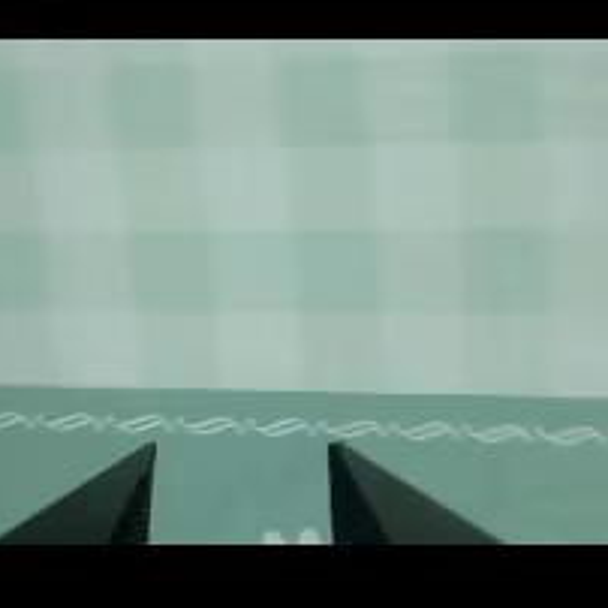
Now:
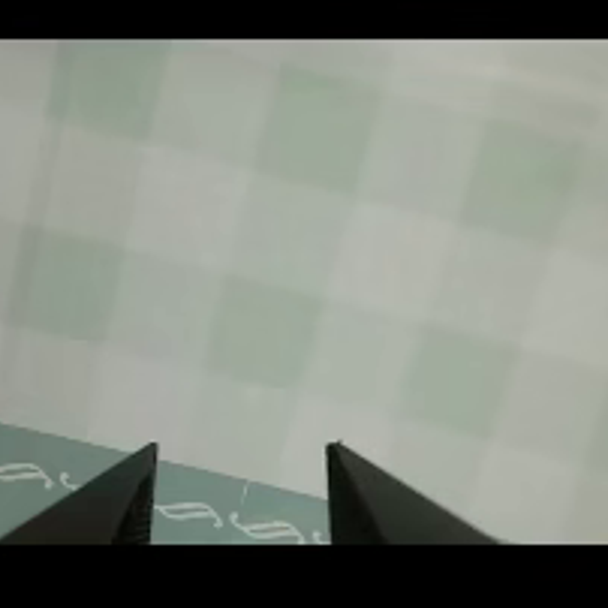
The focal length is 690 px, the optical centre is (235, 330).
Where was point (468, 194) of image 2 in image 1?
[131, 117]
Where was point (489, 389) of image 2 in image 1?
[202, 267]
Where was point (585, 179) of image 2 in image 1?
[218, 79]
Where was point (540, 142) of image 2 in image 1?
[172, 61]
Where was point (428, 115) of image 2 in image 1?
[79, 64]
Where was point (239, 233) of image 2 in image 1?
out of view
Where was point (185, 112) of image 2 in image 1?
out of view
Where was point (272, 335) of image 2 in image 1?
[20, 270]
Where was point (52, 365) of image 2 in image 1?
out of view
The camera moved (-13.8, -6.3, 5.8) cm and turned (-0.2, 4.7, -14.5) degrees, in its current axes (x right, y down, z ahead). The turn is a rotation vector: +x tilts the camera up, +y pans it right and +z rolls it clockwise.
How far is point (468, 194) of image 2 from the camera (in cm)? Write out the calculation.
In image 1: (131, 117)
Lens distortion: small
Corrected for the turn = (131, 117) rotated by (0.2, -4.7, 14.5) degrees = (131, 85)
Disparity in x = 131 - 468 = -337 px
Pixels from centre = 131 - 235 = -104 px
Depth = (focal length * move right - pixels from centre * move ahead) / disparity = (690 * (-13.8) - (-104) * 5.8) / (-337) = (-9522 - (-603.2)) / (-337) = -8918.8 / (-337) = 26.5 cm
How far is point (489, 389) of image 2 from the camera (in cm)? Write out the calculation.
In image 1: (202, 267)
Lens distortion: small
Corrected for the turn = (202, 267) rotated by (0.2, -4.7, 14.5) degrees = (163, 251)
Disparity in x = 163 - 489 = -326 px
Pixels from centre = 163 - 235 = -72 px
Depth = (focal length * move right - pixels from centre * move ahead) / disparity = (690 * (-13.8) - (-72) * 5.8) / (-326) = (-9522 - (-417.6)) / (-326) = -9104.4 / (-326) = 27.9 cm
